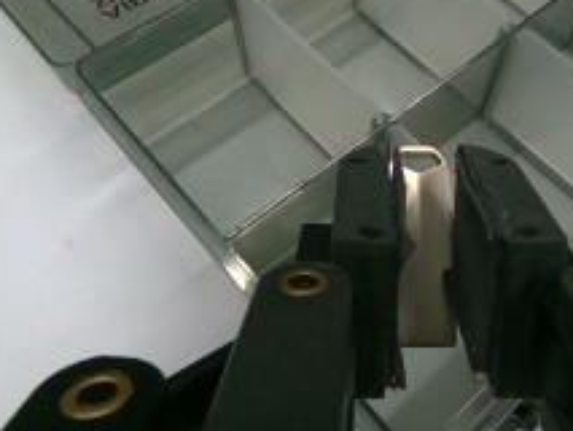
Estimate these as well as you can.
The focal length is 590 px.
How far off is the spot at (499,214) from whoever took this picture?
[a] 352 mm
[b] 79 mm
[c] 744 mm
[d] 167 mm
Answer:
b
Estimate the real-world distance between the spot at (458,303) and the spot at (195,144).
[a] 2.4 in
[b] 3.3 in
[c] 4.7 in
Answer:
c
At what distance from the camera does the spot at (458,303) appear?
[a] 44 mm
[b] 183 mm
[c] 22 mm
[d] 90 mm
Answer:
d
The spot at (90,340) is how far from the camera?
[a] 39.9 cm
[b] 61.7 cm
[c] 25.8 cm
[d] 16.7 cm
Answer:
d
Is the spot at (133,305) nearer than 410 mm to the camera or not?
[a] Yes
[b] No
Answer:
a
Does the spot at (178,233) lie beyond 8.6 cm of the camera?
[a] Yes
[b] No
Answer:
a
